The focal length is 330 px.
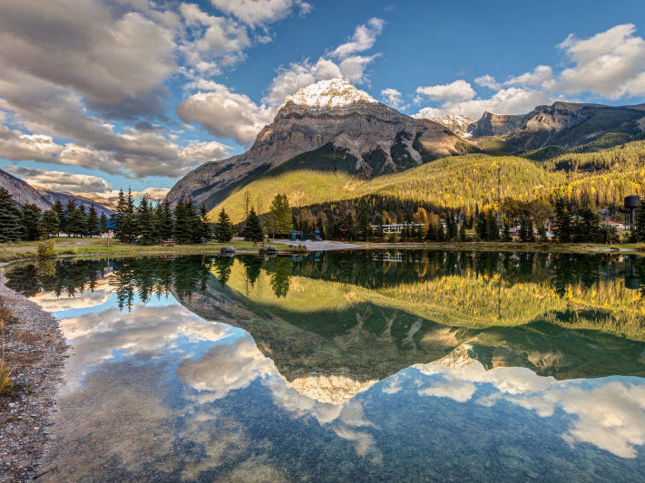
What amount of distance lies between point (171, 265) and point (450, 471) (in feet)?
171

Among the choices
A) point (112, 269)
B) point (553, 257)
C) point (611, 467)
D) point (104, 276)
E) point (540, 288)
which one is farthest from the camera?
point (553, 257)

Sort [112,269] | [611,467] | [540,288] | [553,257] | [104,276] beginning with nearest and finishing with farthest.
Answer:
[611,467], [540,288], [104,276], [112,269], [553,257]

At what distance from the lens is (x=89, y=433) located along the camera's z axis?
813 cm

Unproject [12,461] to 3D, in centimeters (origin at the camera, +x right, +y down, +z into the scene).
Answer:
(-626, 447, 687)

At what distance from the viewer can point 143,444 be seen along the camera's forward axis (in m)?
7.78

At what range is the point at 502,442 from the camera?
7812 millimetres

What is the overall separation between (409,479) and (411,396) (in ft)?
13.8

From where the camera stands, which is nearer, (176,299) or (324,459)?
(324,459)

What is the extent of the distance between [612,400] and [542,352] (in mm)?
4497

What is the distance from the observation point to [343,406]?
9.83 meters

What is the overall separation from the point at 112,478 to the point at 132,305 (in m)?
19.1

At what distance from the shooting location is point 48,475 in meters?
6.58

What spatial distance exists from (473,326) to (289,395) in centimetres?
1272

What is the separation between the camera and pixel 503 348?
1494 centimetres

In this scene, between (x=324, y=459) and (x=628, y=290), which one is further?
(x=628, y=290)

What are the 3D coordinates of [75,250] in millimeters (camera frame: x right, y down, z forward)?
(-48662, 1880, 66702)

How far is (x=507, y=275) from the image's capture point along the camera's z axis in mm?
41497

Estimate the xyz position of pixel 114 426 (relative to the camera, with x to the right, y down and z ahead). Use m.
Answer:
(-5.24, 4.70, 8.49)

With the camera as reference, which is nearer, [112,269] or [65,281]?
[65,281]

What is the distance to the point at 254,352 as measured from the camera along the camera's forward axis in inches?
572

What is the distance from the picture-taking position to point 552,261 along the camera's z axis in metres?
61.2

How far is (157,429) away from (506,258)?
75.6 metres
